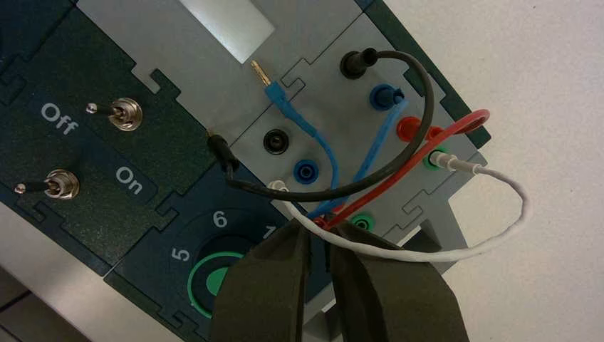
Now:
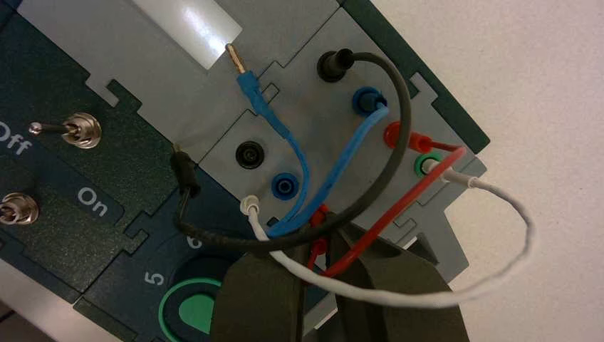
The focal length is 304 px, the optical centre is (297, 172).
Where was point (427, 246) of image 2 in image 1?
[431, 232]
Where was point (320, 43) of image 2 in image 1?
[344, 43]
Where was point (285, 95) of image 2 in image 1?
[311, 89]
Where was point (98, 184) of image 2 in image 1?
[135, 164]
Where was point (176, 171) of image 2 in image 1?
[216, 151]
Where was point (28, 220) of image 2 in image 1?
[70, 195]
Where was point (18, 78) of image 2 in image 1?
[72, 64]
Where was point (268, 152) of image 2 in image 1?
[292, 140]
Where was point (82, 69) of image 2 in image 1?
[129, 58]
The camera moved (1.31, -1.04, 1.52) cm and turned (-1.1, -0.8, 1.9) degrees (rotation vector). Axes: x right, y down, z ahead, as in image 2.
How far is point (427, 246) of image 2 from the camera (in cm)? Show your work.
In image 1: (431, 232)
Lens distortion: small
Without the rotation = (431, 232) rotated by (1.1, 0.8, -1.9) degrees = (437, 222)
Parallax in y = 222 - 246 = -24 px
Pixels from centre = 222 - 172 = 50 px
Depth = (focal length * move down - pixels from centre * move ahead) / parallax = (304 * (-1.04) - 50 * 1.52) / (-24) = (-316.16 - 76) / (-24) = -392.16 / (-24) = 16.3 cm
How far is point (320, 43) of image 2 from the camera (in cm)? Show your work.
In image 1: (344, 43)
Lens distortion: small
Without the rotation = (344, 43) rotated by (1.1, 0.8, -1.9) degrees = (344, 34)
Parallax in x = 344 - 320 = 24 px
Pixels from centre = 344 - 297 = 47 px
Depth = (focal length * move right - pixels from centre * move ahead) / parallax = (304 * 1.31 - 47 * 1.52) / 24 = (398.24 - 71.44) / 24 = 326.8 / 24 = 13.6 cm
